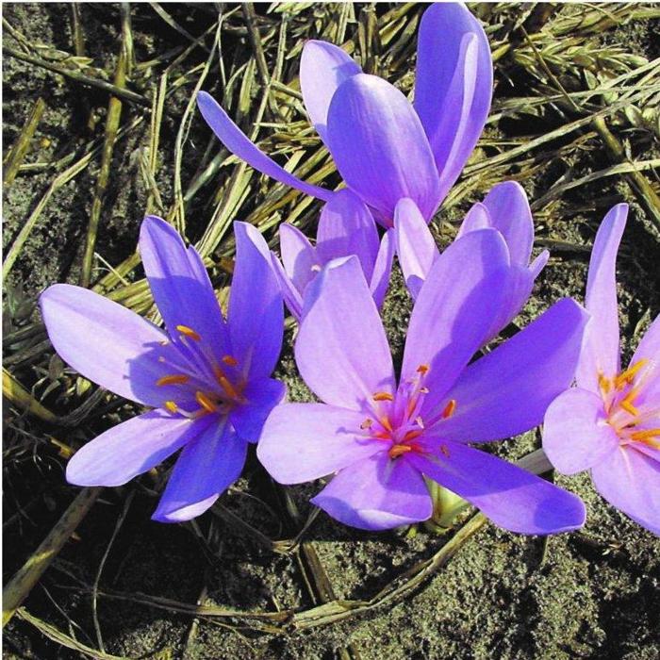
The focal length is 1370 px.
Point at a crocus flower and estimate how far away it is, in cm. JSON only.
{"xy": [424, 396], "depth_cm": 32.5}
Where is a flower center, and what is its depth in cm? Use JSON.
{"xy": [402, 416], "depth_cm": 32.6}
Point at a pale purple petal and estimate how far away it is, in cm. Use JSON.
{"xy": [602, 304], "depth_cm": 31.8}
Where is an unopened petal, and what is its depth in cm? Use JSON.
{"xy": [381, 145], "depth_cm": 31.7}
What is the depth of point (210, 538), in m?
0.390
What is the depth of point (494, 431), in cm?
31.3
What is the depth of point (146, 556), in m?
0.395
